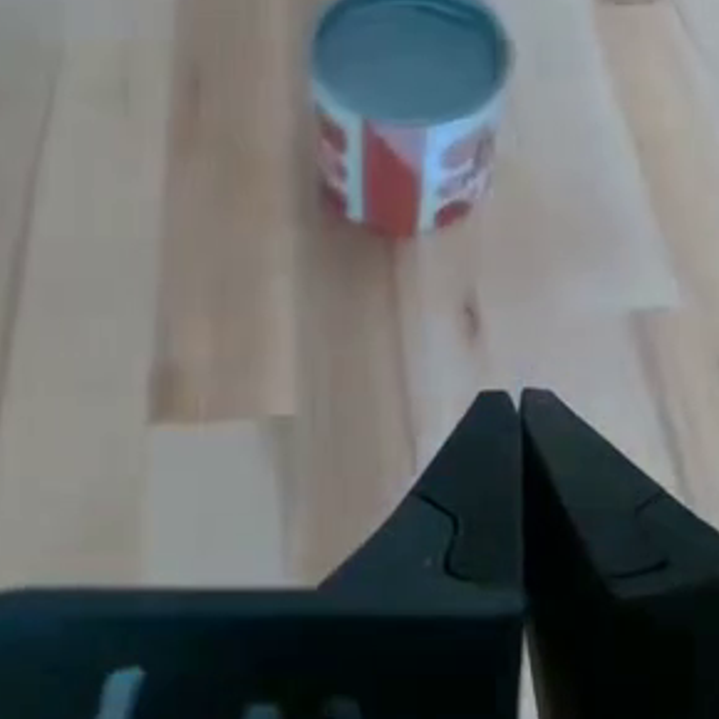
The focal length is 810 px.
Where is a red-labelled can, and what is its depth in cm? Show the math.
Location: (407, 38)
Opposite edges: (316, 107), (499, 107)
Size in pixels = 499 - 316 = 183 px
Physical size ≈ 5.6 cm
Distance = focal length * physical size / size in pixels = 810 * 5.6 / 183 = 24.8 cm
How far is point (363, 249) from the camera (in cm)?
27.4
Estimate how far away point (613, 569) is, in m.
0.061
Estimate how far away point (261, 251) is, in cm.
27.1
